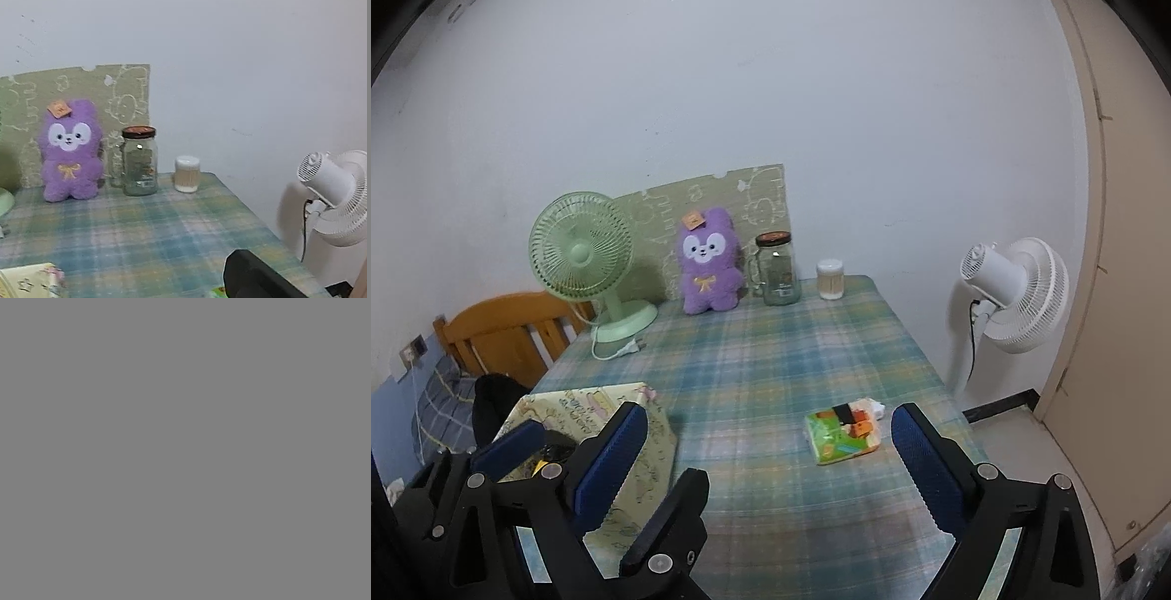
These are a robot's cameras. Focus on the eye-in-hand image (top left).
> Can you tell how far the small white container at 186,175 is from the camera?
approx. 63.8 cm
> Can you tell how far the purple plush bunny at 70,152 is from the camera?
approx. 56.6 cm
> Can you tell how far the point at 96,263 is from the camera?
approx. 38.6 cm
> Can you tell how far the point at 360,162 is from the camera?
approx. 72.8 cm
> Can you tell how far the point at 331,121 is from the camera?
approx. 87.9 cm
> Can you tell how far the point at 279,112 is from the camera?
approx. 81.1 cm
